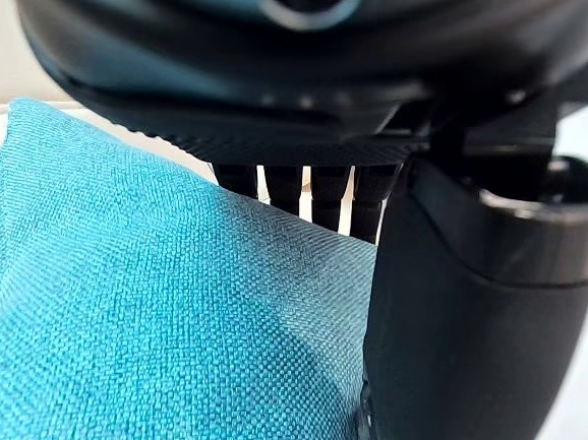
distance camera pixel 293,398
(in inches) 2.8in
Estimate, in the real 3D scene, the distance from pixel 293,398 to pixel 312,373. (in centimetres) 0.8cm
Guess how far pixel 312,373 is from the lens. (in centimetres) 7.7cm
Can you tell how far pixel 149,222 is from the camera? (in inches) 3.9in
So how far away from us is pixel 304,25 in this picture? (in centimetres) 4.0cm
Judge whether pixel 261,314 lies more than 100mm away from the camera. no
